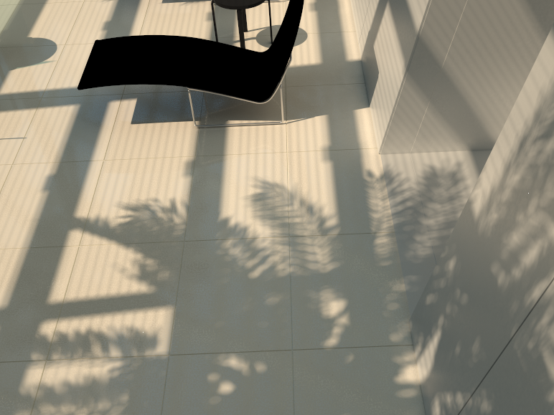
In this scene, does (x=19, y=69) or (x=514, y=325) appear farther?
(x=19, y=69)

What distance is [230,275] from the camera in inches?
183

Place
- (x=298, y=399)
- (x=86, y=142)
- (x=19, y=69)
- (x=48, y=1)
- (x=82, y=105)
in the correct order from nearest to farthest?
(x=298, y=399), (x=86, y=142), (x=82, y=105), (x=19, y=69), (x=48, y=1)

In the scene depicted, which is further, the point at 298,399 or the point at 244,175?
the point at 244,175

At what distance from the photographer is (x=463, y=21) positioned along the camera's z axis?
5024 mm

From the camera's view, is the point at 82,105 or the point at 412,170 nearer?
the point at 412,170

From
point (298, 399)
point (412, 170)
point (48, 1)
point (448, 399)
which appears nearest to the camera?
point (448, 399)

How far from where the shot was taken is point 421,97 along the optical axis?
17.7 feet

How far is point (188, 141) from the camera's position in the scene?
605cm

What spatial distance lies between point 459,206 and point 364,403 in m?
2.07

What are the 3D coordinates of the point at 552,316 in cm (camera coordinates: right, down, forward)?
(112, 43, 246)

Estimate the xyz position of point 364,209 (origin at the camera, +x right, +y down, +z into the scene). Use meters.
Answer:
(0.71, 0.02, 5.15)

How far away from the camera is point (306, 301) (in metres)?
4.39

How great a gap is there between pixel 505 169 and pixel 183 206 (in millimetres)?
2872

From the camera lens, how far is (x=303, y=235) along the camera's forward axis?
4.95 metres

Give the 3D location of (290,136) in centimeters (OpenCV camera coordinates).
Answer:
(13, -63, 602)

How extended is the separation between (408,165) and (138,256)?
2428 mm

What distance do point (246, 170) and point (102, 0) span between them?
4.11 m

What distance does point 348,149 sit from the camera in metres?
5.82

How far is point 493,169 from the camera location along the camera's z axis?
329 centimetres

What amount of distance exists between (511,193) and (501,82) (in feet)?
8.34

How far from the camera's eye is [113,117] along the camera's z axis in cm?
644

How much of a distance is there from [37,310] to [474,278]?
119 inches
